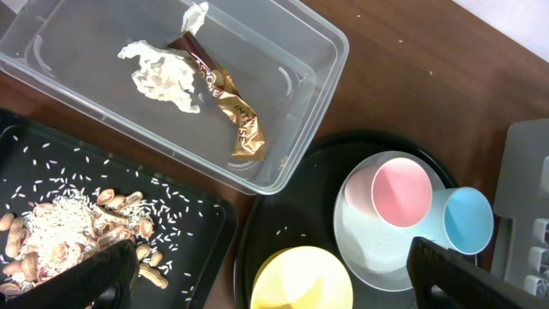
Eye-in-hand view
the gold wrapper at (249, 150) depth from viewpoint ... 329 millimetres
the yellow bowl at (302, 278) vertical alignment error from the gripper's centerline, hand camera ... 222 millimetres down
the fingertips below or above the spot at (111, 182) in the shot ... below
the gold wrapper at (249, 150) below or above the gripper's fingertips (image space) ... above
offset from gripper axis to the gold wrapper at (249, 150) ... 30 millimetres to the left; 68 millimetres down
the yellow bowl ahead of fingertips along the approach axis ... 175 millimetres
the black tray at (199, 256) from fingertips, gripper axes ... 88 millimetres to the left; 178 millimetres down; 170 millimetres forward
